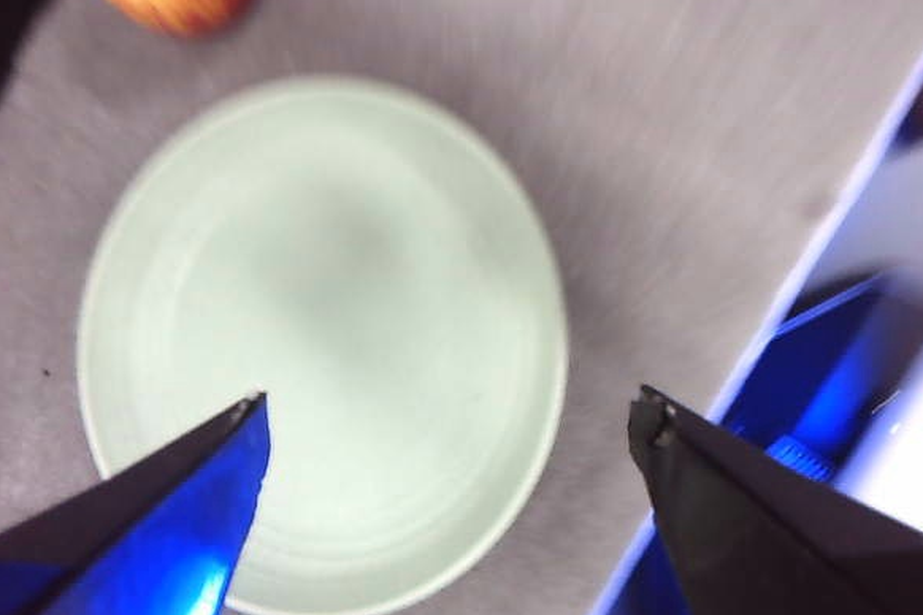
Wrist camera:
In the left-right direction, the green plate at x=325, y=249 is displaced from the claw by 53 millimeters left.
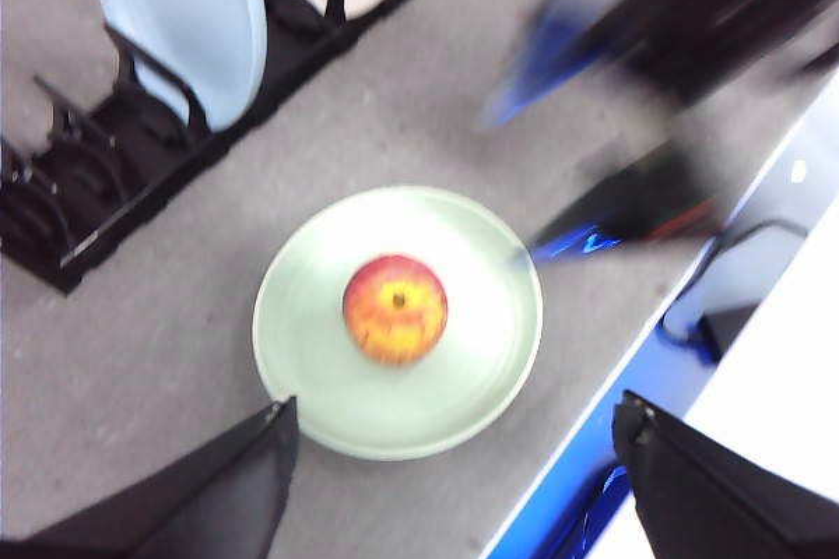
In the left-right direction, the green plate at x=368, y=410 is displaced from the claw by 61 millimeters left.
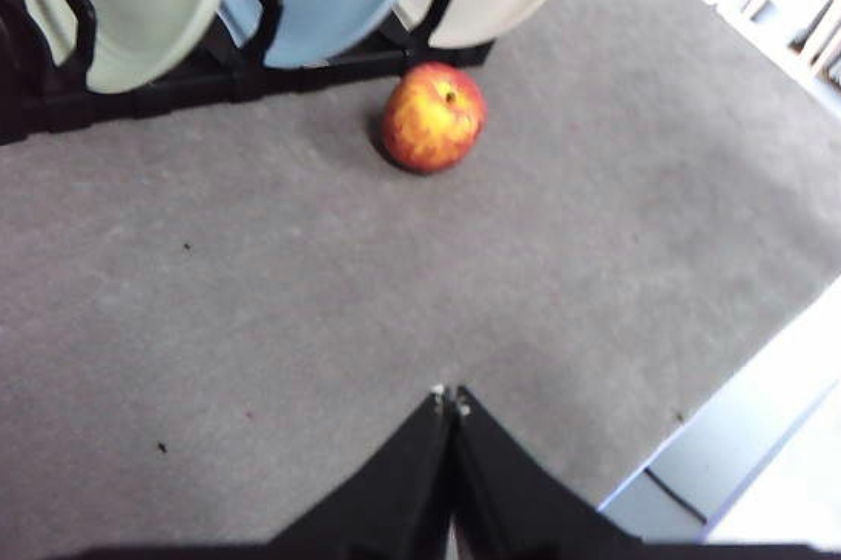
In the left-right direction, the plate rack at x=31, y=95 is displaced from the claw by 235 millimeters left.
